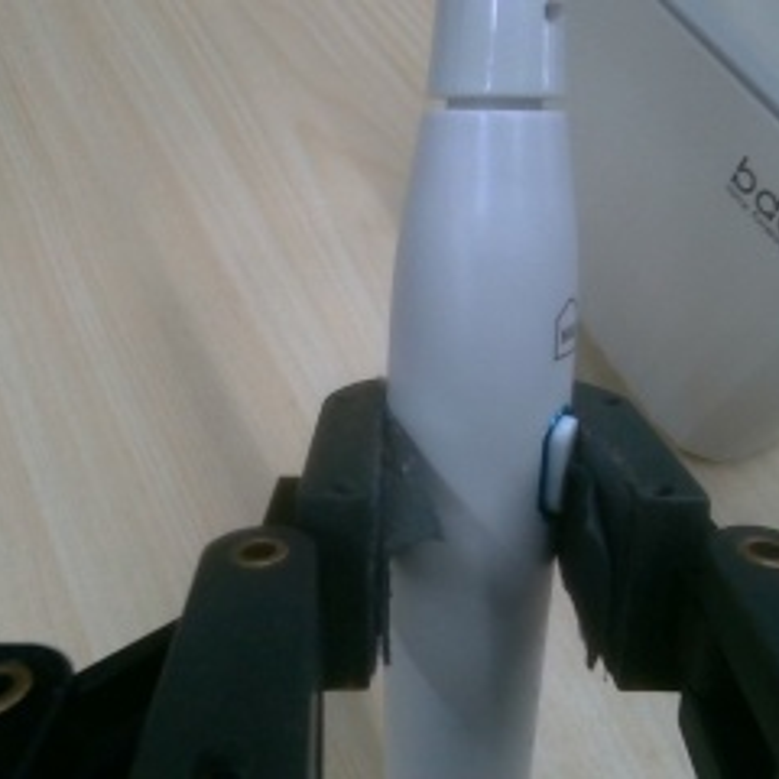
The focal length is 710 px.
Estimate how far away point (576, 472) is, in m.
0.09
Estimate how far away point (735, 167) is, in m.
0.15
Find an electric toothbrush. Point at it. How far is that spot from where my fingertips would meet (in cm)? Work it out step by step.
Where the fingertips would meet: at (460, 430), depth ≈ 11.2 cm
Electric toothbrush: at (485, 293), depth ≈ 8.3 cm
Ahead = object depth − fingertip depth = 8.3 − 11.2 = -2.9 cm
Right of the fingertips ≈ 0.1 cm
Down from the fingertips ≈ -1.8 cm
Straight-line distance = √(ahead² + right² + down²) = √((-2.9)² + 0.1² + (-1.8)²) = 3.4 cm
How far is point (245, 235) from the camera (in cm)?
24.9
